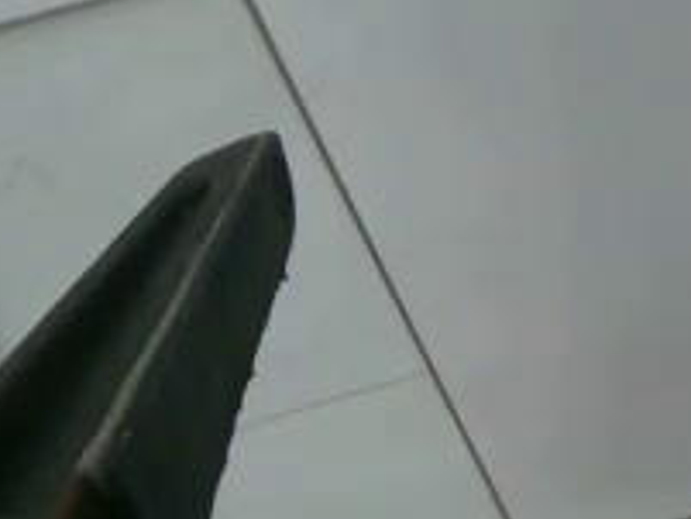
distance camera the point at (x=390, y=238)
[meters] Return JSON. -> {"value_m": 0.427}
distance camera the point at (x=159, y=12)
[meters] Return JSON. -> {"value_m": 0.341}
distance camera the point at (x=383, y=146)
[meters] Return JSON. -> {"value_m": 0.390}
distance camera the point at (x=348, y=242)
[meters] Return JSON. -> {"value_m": 0.426}
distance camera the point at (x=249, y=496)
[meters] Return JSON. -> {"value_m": 0.554}
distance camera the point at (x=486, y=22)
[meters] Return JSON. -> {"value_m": 0.354}
